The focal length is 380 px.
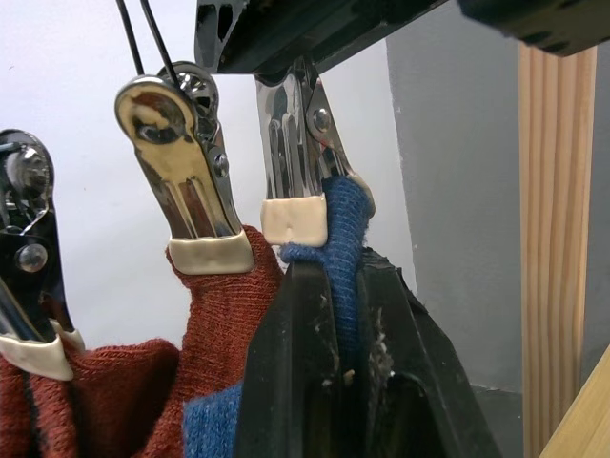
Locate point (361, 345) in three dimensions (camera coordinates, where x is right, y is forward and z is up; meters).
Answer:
(0.010, 0.068, -0.022)

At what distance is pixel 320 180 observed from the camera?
9.3 centimetres

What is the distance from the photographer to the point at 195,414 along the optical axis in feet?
0.279

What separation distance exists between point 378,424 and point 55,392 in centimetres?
8.4

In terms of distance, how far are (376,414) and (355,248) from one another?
0.036m

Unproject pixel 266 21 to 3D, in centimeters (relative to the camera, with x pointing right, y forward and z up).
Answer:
(-0.8, 8.0, 4.4)

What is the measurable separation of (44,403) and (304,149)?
9.2cm

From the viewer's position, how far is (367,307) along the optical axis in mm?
70

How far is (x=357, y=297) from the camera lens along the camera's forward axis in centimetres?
7.7

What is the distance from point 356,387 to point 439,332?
0.018 meters

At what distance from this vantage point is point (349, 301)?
0.076 m

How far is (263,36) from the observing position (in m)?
0.084

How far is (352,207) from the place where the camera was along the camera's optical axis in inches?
3.55

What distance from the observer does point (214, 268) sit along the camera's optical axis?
109 mm

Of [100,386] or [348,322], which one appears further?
[100,386]

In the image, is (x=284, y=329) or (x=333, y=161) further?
(x=333, y=161)

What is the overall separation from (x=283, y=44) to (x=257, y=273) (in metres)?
0.059

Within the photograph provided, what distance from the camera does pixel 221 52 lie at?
88 millimetres

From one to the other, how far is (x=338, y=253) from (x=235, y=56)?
52 mm

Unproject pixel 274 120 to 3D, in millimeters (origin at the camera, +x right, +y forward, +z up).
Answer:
(-8, 97, 27)

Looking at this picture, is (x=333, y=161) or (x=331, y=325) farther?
(x=333, y=161)
